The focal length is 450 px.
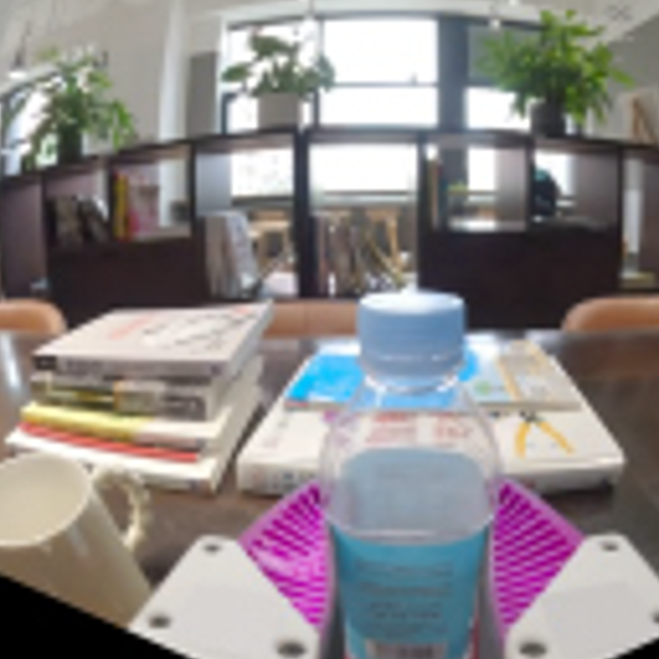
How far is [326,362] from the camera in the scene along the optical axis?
0.484m

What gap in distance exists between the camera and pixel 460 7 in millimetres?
4688

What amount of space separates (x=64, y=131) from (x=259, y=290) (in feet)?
3.688

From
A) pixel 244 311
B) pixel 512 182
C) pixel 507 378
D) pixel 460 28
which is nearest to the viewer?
pixel 507 378

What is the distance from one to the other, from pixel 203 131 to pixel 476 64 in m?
3.867

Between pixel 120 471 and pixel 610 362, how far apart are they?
0.550 metres

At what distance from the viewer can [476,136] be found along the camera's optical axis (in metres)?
1.312

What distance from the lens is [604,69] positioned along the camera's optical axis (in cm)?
119.7

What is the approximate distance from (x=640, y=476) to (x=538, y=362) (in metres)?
0.186

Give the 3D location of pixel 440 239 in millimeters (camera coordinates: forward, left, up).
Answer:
(1380, -347, 286)

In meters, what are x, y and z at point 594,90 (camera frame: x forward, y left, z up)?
(1.275, -0.950, 0.884)

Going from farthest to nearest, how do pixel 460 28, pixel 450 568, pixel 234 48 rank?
pixel 234 48 > pixel 460 28 > pixel 450 568

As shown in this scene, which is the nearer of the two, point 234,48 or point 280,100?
point 280,100

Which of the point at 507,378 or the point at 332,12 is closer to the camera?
the point at 507,378

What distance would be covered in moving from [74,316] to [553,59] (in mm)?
2064

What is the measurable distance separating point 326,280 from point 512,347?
1.094m

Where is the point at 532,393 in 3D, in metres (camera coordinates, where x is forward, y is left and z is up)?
(0.368, -0.177, -0.060)

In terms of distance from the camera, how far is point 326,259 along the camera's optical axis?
59.95 inches

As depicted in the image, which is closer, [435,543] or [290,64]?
[435,543]

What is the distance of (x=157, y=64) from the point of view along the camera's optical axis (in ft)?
15.712

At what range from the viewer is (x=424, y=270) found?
141.4cm

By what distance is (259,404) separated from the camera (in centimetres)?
47.5

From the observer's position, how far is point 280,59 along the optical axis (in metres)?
1.528
